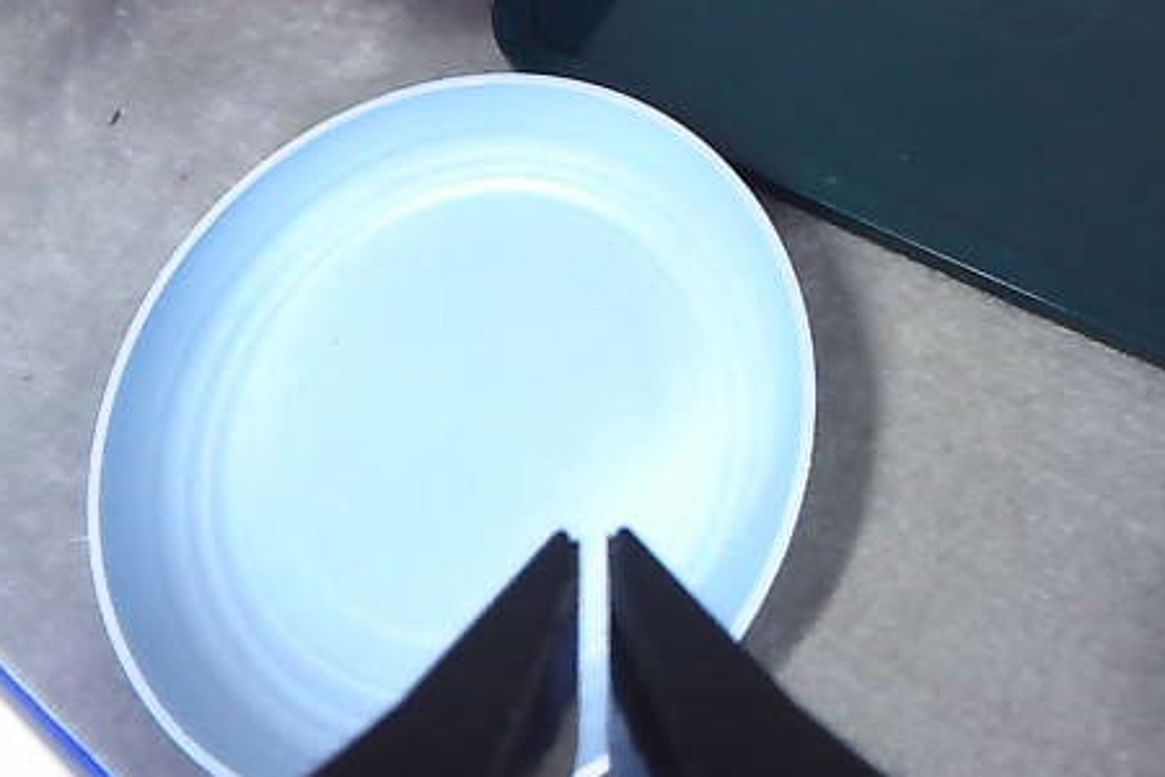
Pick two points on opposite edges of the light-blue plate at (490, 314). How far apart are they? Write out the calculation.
Real size ~ 19.0 cm
Opposite edges: (95, 457), (813, 410)
Apparent size = sqrt((813 - 95)**2 + (457 - 410)**2) = 720 px
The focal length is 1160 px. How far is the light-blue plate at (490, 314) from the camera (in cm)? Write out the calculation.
Depth = focal length * real size / apparent size = 1160 * 19.0 / 720 = 30.6 cm
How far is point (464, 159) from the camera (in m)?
0.341
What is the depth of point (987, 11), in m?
0.319
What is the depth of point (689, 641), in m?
0.094
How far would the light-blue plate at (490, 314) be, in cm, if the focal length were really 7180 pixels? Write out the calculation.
Depth = focal length * real size / apparent size = 7180 * 19.0 / 720 = 189.5 cm
